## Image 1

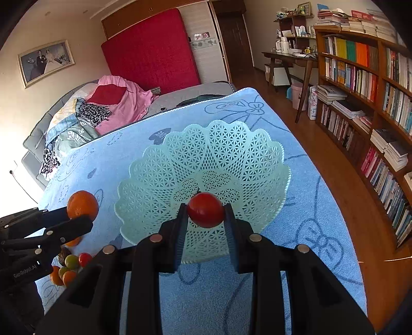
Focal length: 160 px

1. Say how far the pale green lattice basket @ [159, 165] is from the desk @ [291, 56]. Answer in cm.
182.2
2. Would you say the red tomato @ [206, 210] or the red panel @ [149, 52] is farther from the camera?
red panel
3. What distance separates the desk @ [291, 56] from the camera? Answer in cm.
118.3
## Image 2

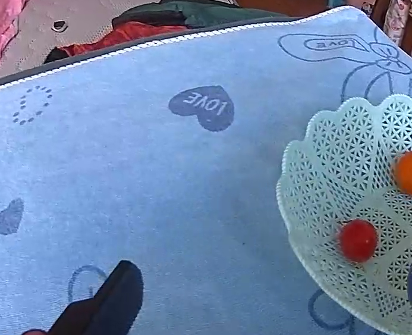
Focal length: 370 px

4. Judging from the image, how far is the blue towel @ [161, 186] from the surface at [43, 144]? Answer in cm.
14.3
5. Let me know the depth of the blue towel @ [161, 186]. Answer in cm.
30.3
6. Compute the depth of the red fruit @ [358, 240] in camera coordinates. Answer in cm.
22.3
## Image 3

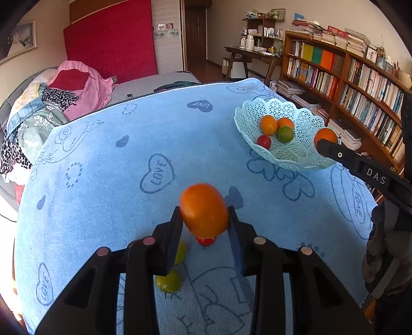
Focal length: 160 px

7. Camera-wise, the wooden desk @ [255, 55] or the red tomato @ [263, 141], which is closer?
red tomato
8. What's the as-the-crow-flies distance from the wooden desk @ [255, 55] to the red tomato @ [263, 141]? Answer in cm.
185.8
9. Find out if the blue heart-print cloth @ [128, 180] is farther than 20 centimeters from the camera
yes
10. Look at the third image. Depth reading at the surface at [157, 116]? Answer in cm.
36.6
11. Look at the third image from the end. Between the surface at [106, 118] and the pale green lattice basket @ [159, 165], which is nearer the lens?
pale green lattice basket @ [159, 165]
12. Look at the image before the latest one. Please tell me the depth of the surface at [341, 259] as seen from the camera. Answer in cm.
23.2
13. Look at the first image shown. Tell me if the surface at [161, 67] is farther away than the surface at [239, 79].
no
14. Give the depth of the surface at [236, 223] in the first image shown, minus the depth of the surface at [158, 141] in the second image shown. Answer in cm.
-24.6
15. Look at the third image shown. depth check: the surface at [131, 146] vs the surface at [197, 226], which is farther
surface at [131, 146]
